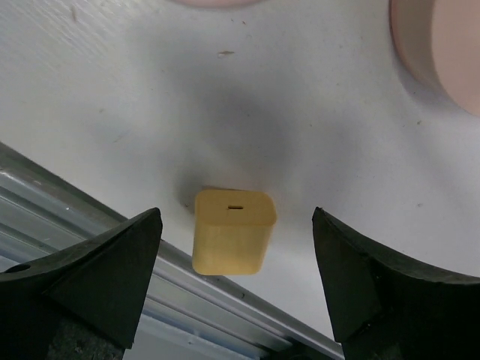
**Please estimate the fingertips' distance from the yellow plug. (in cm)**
approx. 0.9 cm

